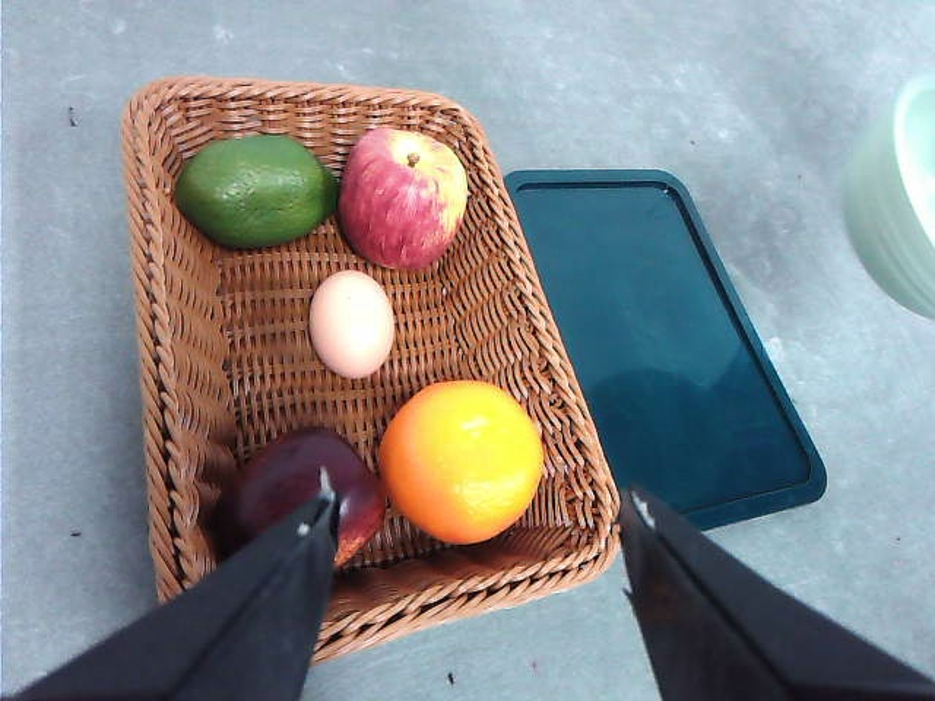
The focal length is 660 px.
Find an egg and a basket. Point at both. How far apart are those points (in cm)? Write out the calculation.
Egg: at (352, 310), depth ≈ 33.7 cm
Basket: at (231, 373), depth ≈ 34.2 cm
Offset in the image plane ≈ 7.1 cm
Depth offset = 34.2 − 33.7 = 0.5 cm
Total distance = √(offset in the image plane² + depth offset²) = √(7.1² + 0.5²) = 7.1 cm
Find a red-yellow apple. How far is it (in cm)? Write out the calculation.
Location: (403, 186)
Opposite edges: (391, 265), (414, 131)
Size in the image = √((414 − 391)² + (265 − 131)²) = 136 px
Physical size ≈ 7.5 cm
Depth = focal length × physical size / size in the image = 660 × 7.5 / 136 = 36.4 cm
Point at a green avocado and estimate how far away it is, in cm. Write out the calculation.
Location: (254, 190)
Opposite edges: (177, 201), (335, 181)
Size in the image = √((335 − 177)² + (201 − 181)²) = 159 px
Physical size ≈ 8.2 cm
Depth = focal length × physical size / size in the image = 660 × 8.2 / 159 = 34.0 cm
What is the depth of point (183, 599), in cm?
8.7
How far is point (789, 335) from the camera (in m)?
0.498
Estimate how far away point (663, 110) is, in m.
0.585
